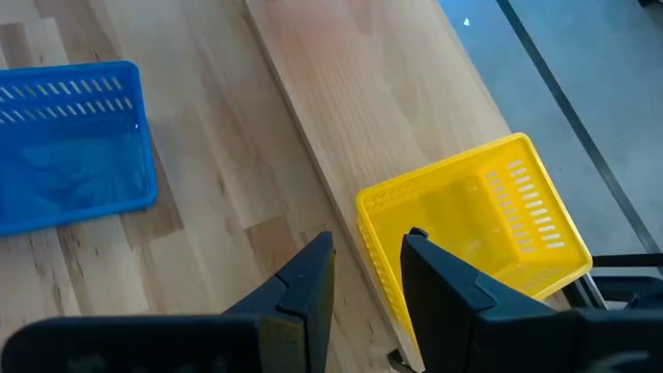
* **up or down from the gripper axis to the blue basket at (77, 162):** down
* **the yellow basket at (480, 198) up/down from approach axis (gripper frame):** 6cm down
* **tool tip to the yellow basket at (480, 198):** 23cm
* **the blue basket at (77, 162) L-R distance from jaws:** 22cm to the left
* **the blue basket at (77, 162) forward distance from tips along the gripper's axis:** 17cm
